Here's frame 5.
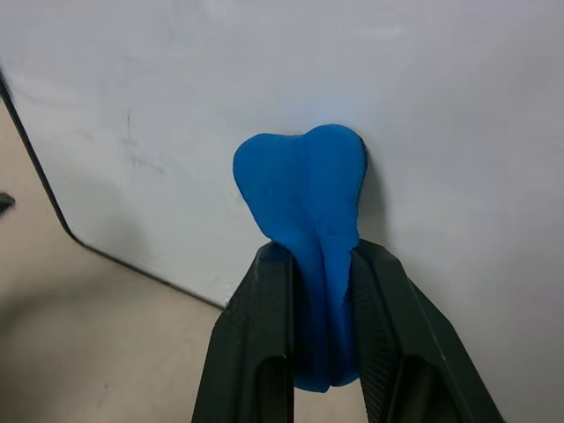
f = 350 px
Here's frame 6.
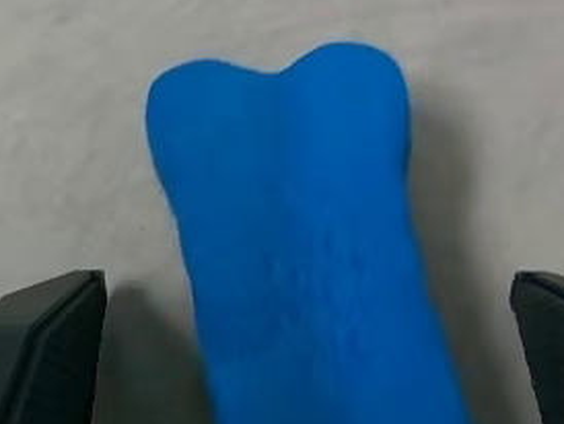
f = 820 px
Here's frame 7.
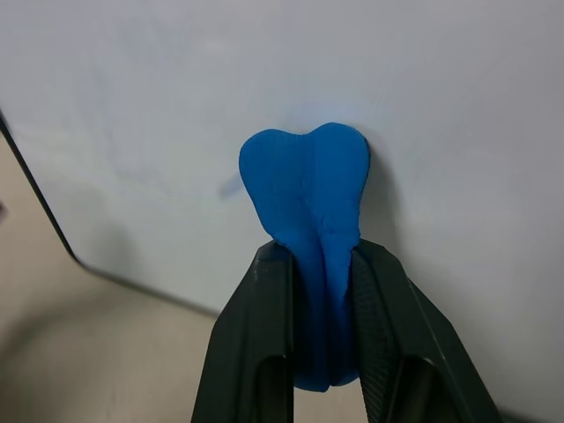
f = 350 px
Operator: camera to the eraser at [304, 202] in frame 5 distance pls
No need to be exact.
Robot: The eraser at [304, 202] in frame 5 sits about 9 cm away.
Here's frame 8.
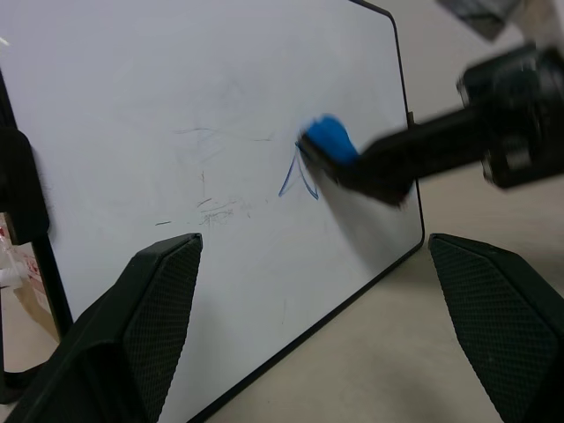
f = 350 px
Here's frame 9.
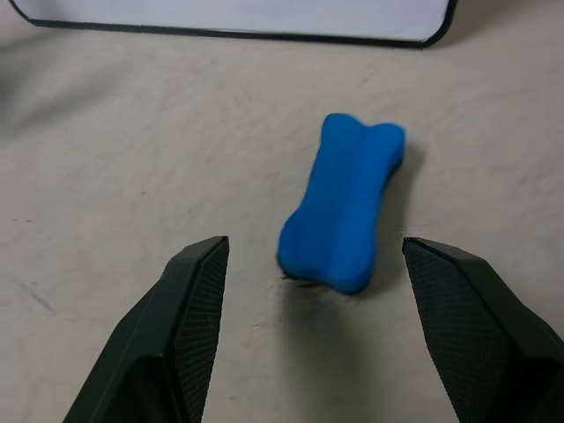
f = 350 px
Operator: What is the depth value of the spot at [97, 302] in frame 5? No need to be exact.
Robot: It's roughly 18 cm from the lens.
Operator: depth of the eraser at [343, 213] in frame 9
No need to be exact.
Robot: Approximately 13 cm.
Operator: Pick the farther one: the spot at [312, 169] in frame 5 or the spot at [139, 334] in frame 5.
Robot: It would be the spot at [139, 334] in frame 5.
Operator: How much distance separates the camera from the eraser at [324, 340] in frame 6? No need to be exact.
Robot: 9 cm from the camera.
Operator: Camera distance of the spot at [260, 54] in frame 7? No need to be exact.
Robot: The camera is 9 cm from the spot at [260, 54] in frame 7.
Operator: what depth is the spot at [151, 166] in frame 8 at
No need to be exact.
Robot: It's roughly 13 cm from the lens.
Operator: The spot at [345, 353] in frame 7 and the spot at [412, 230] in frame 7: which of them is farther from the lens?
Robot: The farther one is the spot at [412, 230] in frame 7.
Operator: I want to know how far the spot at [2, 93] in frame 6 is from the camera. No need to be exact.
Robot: Depth: 13 cm.
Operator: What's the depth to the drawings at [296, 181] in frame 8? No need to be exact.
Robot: Its depth is about 20 cm.
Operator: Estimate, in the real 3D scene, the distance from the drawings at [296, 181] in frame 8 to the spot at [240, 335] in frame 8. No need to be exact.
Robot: 9 cm or so.
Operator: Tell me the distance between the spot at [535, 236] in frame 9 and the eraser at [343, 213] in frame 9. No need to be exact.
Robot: The distance is about 7 cm.
